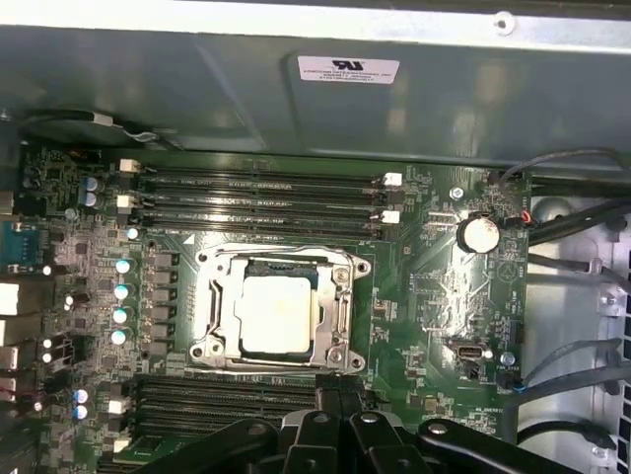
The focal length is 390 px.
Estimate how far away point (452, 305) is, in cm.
23.1
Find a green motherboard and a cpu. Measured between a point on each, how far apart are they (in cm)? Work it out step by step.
Green motherboard: pixel (434, 295), depth ≈ 23.1 cm
Cpu: pixel (279, 315), depth ≈ 22.4 cm
Difference across the image ≈ 9.2 cm
Depth difference = 23.1 − 22.4 = 0.7 cm
Straight-line distance = √(difference across the image² + depth difference²) = √(9.2² + 0.7²) = 9.2 cm
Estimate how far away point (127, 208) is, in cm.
22.2
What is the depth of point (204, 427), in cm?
23.1
